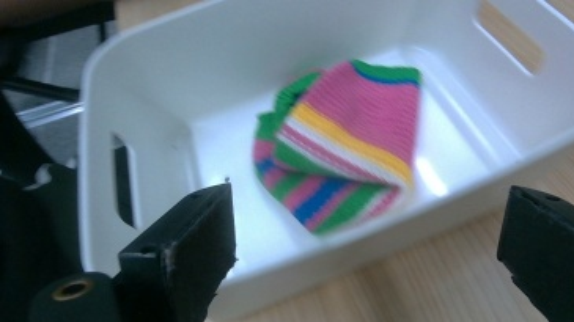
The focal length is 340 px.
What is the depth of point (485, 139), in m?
0.270
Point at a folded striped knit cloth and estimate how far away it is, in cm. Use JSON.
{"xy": [346, 145], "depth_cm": 24.3}
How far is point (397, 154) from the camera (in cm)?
25.5
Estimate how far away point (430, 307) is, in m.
0.214
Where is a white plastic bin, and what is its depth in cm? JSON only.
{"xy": [552, 118], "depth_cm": 23.4}
